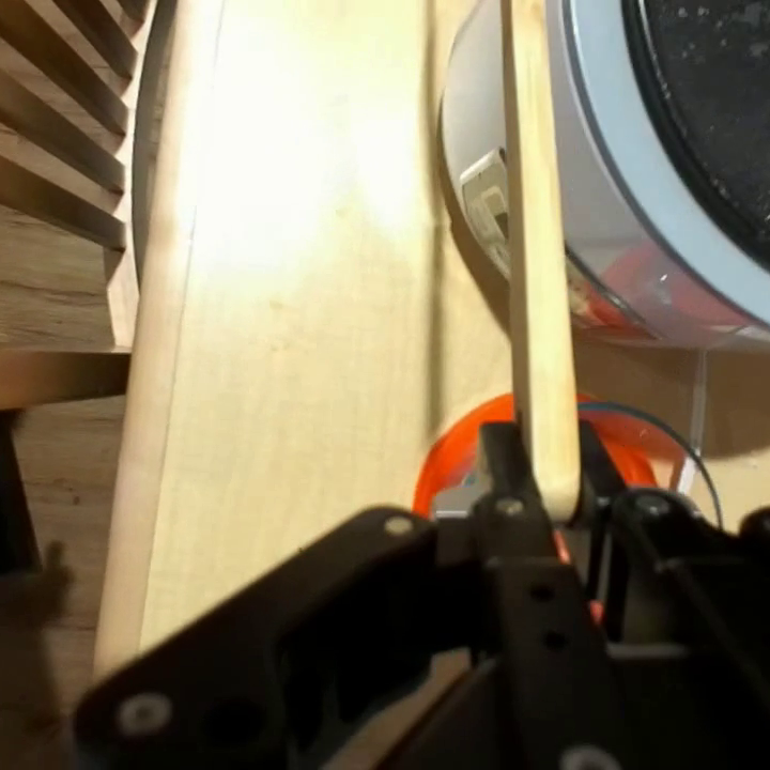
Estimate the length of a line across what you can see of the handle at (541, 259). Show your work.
Real span ≈ 1.1 cm
Opposite edges: (513, 262), (566, 258)
Span in the image = √((566 − 513)² + (262 − 258)²) = 53 px
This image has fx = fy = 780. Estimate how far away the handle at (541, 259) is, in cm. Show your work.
Distance from the camera = focal length × real span ÷ span in the image = 780 × 1.1 ÷ 53 = 16.2 cm
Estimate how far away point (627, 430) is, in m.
0.478
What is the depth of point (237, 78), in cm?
45.4
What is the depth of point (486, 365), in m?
0.489
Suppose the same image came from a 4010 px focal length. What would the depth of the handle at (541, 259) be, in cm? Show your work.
Distance from the camera = focal length × real span ÷ span in the image = 4010 × 1.1 ÷ 53 = 83.2 cm
